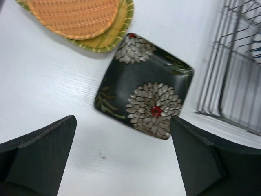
The orange plate at (73, 16) lies at roughly 321 mm from the camera.
Depth comparison of the spot at (233, 92) and the spot at (128, 92): the farther is the spot at (233, 92).
When the spot at (217, 150) and the spot at (141, 175) are compared by distance to the camera, the closer is the spot at (217, 150).
From the viewpoint of this photo, the spot at (234, 48) is 447 mm away.
Measured from the camera, the spot at (86, 64) is 353 mm away.
The segment joining the spot at (128, 92) and the orange plate at (73, 16) has a length of 193 mm.
